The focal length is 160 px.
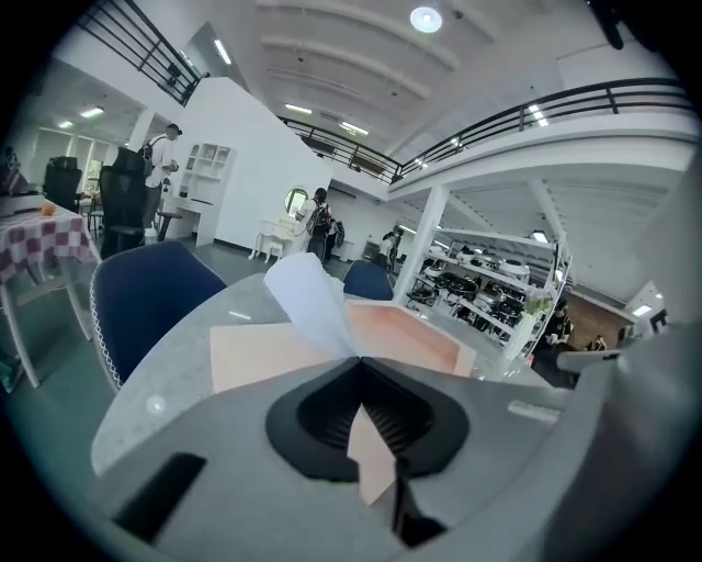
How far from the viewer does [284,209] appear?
3008 millimetres

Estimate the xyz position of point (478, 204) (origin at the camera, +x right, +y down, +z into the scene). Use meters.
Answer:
(2.656, -1.574, 2.926)

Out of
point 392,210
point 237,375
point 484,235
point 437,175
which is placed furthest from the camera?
point 392,210

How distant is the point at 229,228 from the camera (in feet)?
9.298

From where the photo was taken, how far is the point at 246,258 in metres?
2.651

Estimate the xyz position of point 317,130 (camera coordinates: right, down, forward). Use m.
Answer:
(-1.104, -4.298, 3.821)

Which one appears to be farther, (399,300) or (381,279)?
(399,300)

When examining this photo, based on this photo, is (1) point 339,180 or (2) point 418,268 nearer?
(2) point 418,268

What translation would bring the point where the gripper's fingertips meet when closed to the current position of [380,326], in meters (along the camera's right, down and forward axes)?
(0.062, 0.087, 0.351)

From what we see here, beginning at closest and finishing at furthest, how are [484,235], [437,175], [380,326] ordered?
[380,326] < [484,235] < [437,175]

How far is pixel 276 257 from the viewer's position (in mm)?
3085

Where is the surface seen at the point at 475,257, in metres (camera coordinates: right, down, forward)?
(1.522, -0.257, 1.833)

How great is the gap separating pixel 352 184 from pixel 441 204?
2.760 meters

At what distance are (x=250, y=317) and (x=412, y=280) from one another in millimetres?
2881

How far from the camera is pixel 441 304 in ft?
9.366

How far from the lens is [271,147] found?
8.339ft

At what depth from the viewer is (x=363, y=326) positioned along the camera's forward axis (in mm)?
433

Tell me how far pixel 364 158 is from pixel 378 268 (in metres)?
4.725

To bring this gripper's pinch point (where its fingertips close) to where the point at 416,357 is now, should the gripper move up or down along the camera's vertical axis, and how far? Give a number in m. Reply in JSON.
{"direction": "down", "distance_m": 0.134}

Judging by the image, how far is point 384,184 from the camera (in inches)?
181.29

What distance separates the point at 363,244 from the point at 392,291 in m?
4.587

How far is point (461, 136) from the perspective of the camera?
2.323 m

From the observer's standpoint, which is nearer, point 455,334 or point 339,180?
point 455,334

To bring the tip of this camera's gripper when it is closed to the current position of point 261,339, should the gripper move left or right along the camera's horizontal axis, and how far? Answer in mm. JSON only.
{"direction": "left", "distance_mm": 174}

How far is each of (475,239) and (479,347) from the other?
81.78 inches

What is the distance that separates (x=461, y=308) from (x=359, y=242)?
4.060 m

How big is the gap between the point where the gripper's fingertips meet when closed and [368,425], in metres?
0.156
